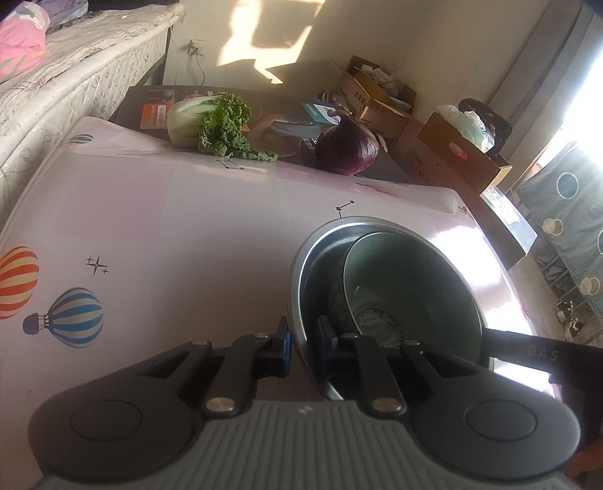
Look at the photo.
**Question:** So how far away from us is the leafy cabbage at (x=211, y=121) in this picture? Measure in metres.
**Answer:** 0.309

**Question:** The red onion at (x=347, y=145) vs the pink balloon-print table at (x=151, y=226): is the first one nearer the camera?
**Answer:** No.

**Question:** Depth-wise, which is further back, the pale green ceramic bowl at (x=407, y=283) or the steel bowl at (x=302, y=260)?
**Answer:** pale green ceramic bowl

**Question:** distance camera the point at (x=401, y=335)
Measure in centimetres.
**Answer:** 19.6

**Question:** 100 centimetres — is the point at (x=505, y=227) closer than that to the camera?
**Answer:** Yes.

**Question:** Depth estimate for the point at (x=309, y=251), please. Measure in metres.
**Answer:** 0.164

